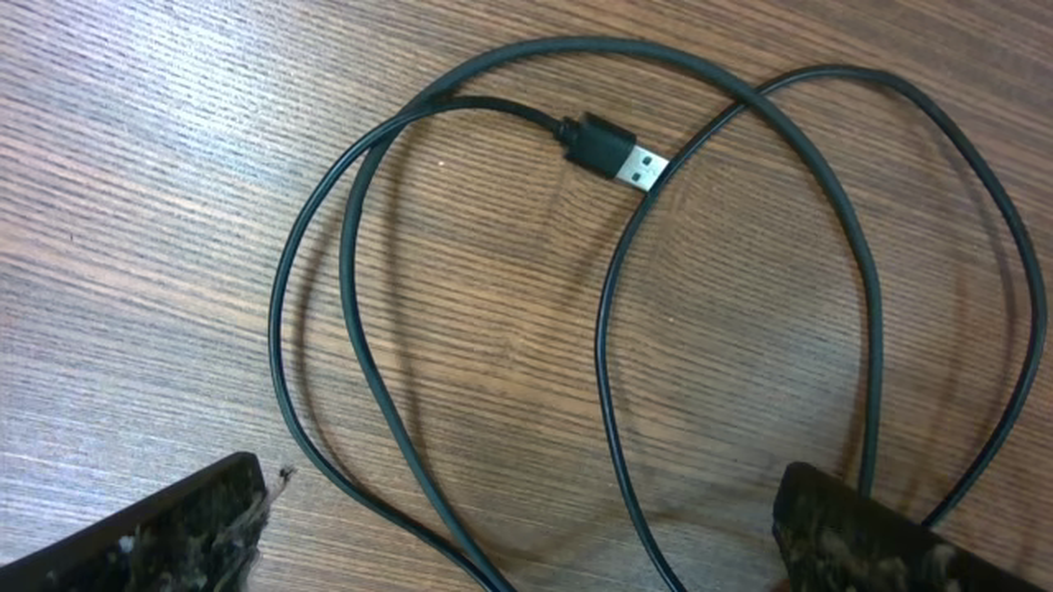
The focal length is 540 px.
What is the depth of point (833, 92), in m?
0.168
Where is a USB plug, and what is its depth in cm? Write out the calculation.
Pixel: (601, 145)
Edge pixels: (561, 128), (660, 174)
Size in pixels = √((660 − 561)² + (174 − 128)²) = 109 px
Actual size ≈ 3.3 cm
Depth = focal length × actual size ÷ size in pixels = 540 × 3.3 ÷ 109 = 16.3 cm
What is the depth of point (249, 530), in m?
0.090
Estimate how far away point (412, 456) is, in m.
0.170
